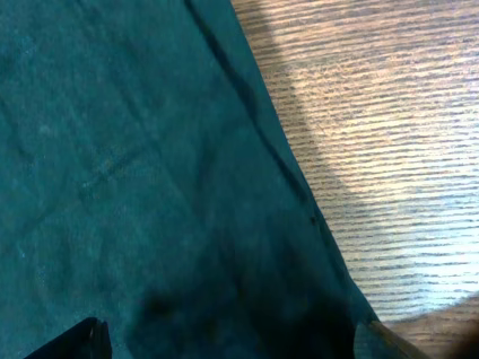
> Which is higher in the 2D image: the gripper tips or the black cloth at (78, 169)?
the black cloth at (78, 169)
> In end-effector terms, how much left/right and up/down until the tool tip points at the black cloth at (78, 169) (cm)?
5.5 cm left, 2.7 cm up
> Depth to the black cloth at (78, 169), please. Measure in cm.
13.2 cm
